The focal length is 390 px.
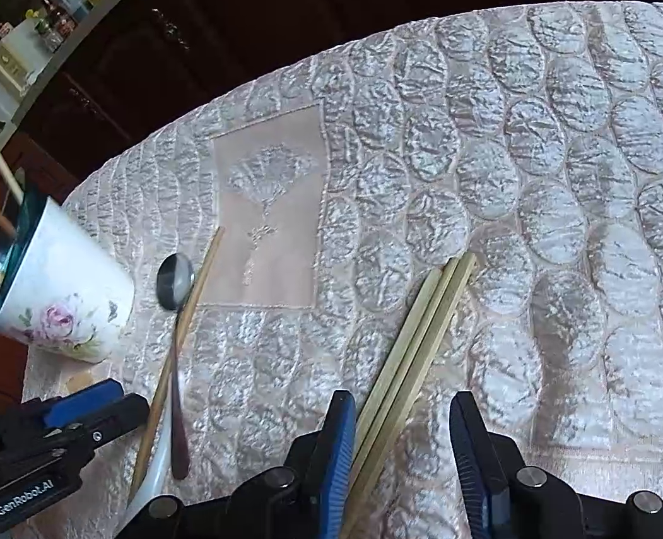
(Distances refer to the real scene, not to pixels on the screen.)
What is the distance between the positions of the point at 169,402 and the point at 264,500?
0.176 metres

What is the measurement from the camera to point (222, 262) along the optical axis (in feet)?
0.838

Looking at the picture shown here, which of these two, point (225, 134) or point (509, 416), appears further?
point (225, 134)

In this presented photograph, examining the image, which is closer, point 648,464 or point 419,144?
point 648,464

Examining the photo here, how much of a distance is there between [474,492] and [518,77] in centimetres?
19.5

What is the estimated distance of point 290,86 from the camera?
0.245m

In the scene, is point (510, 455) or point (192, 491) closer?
point (510, 455)

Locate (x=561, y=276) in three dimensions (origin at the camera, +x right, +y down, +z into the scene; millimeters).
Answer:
(95, 1, 143)

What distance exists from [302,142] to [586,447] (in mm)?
228

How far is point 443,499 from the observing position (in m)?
0.121

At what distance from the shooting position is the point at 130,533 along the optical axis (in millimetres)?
58

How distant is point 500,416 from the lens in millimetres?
127

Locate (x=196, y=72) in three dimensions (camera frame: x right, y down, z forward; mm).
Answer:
(-355, -497, 854)

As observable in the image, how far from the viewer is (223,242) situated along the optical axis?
0.265 meters

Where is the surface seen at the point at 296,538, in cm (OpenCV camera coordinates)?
(-0.9, 5.2, 6.4)

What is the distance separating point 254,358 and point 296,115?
0.507 feet

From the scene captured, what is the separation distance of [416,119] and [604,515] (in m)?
0.201

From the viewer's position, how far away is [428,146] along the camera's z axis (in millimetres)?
198

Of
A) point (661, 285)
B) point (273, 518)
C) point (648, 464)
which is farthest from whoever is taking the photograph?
point (661, 285)

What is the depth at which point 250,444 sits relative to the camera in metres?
0.176

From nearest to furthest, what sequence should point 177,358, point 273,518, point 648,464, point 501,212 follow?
point 273,518 → point 648,464 → point 501,212 → point 177,358

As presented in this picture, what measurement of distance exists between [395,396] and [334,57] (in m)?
0.211

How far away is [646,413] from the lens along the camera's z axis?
0.097 meters
